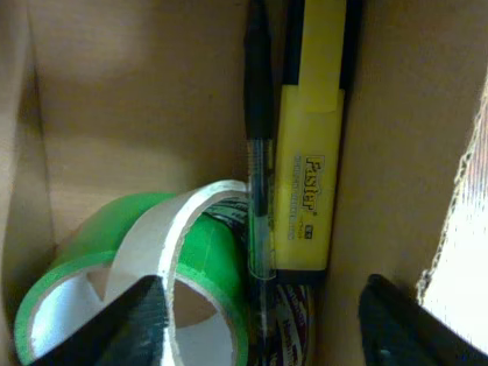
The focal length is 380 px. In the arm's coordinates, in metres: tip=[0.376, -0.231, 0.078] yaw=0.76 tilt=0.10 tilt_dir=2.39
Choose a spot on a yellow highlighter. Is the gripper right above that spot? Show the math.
Yellow highlighter: pixel (319, 13)
Where the gripper would land: (269, 195)
Error right in the image ≈ 0.017 m
Error up in the image ≈ 0.068 m
Image right, in the arm's axes = (cos(yaw), sin(yaw)) = (cos(0.76), sin(0.76)) = (0.725, 0.689)
Image up, in the arm's axes = (-sin(yaw), cos(yaw)) = (-0.689, 0.725)
Move = error right × image right + error up × image up = 0.017 × (0.725, 0.689) + 0.068 × (-0.689, 0.725) = (-0.035, 0.061) m
Goal = tip + move = (0.376, -0.231) + (-0.035, 0.061) = (0.341, -0.170) m
Distance to move = √((-0.035)² + 0.061²) = 0.070 m
Lined up (within 0.02 m)? 0.070 ≥ 0.02, so no
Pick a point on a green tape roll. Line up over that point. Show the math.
Green tape roll: pixel (211, 259)
Where the gripper would land: (269, 195)
Error right in the image ≈ -0.020 m
Error up in the image ≈ -0.017 m
Image right, in the arm's axes = (cos(yaw), sin(yaw)) = (cos(0.76), sin(0.76)) = (0.725, 0.689)
Image up, in the arm's axes = (-sin(yaw), cos(yaw)) = (-0.689, 0.725)
Move = error right × image right + error up × image up = -0.020 × (0.725, 0.689) + (-0.017) × (-0.689, 0.725) = (-0.003, -0.026) m
Goal = tip + move = (0.376, -0.231) + (-0.003, -0.026) = (0.373, -0.257) m
Distance to move = √((-0.003)² + (-0.026)²) = 0.026 m
Lined up already (within 0.02 m)? 0.026 ≥ 0.02, so no
